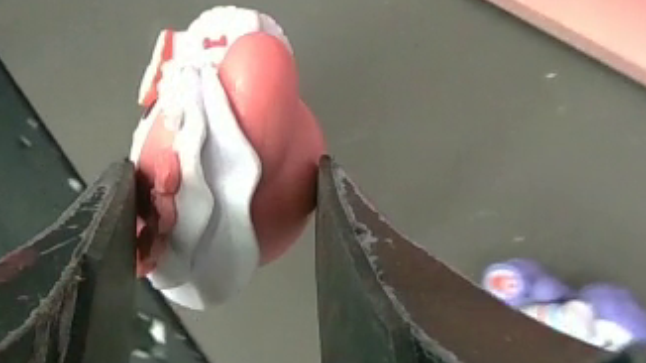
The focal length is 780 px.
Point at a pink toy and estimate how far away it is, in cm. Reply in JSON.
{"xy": [226, 141], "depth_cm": 13.4}
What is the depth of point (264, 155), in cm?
13.6
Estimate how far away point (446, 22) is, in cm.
36.0
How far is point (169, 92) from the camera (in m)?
0.139
